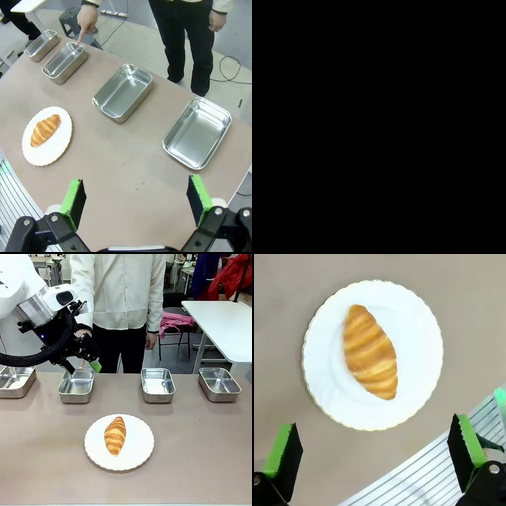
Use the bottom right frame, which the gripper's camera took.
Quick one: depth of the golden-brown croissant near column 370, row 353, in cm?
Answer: 36.0 centimeters
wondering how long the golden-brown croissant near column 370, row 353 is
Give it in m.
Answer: 0.120 meters
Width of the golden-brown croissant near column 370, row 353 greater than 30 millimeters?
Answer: yes
